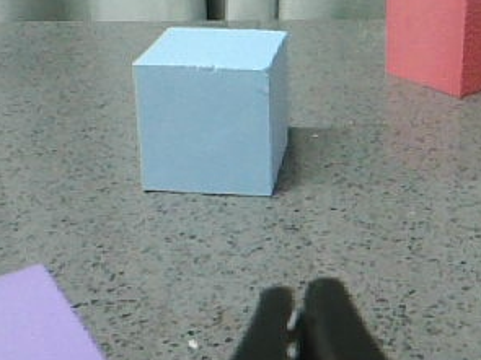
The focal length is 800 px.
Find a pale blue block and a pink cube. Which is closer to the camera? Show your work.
Pale blue block: pixel (209, 85), depth ~ 34.4 cm
Pink cube: pixel (458, 20), depth ~ 45.2 cm
Comparison: 34.4 < 45.2
Answer: pale blue block
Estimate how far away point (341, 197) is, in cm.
35.8
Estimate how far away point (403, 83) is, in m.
0.492
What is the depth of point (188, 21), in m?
0.644
